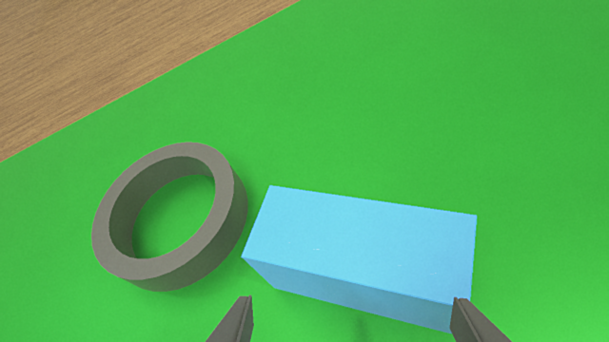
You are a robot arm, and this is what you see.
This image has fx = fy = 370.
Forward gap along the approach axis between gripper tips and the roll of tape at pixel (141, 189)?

6.1 in

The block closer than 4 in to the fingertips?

yes

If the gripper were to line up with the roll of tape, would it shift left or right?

left

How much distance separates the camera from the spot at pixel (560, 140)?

8.7 in

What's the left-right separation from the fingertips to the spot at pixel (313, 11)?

left 0.6 in

